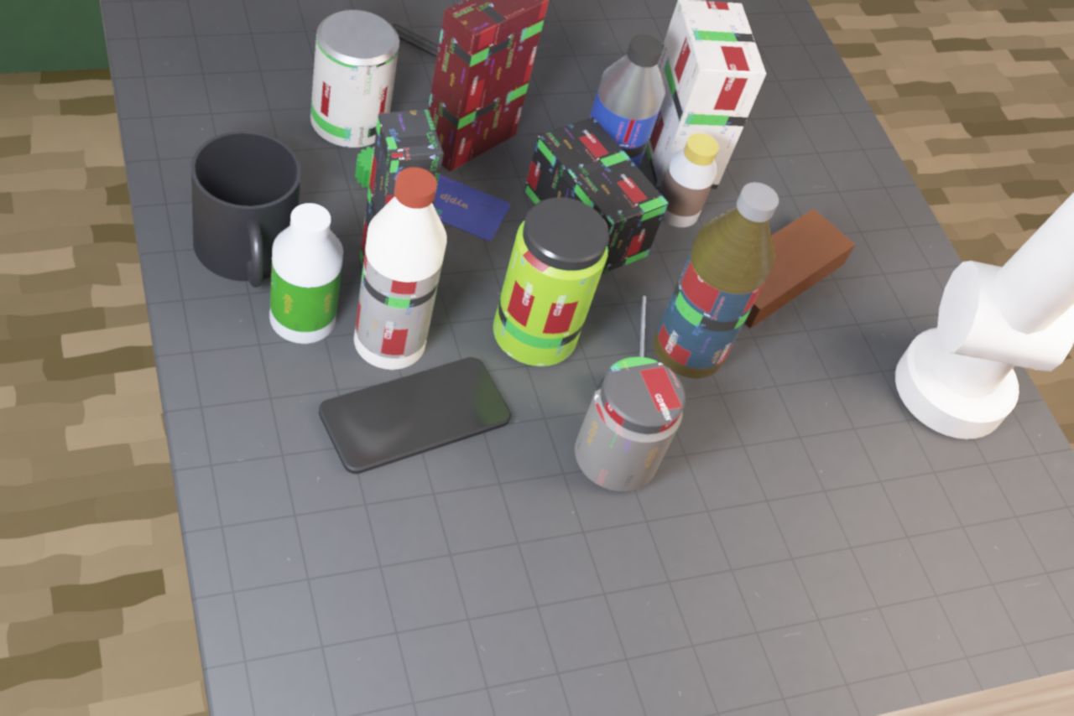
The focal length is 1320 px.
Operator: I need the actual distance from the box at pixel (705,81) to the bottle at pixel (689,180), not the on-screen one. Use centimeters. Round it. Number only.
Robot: 9
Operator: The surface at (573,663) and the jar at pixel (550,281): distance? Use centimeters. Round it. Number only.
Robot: 30
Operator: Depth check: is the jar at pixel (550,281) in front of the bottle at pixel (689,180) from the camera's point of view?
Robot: Yes
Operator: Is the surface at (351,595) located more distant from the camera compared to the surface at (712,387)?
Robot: No
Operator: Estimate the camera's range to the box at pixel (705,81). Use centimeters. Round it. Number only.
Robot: 119
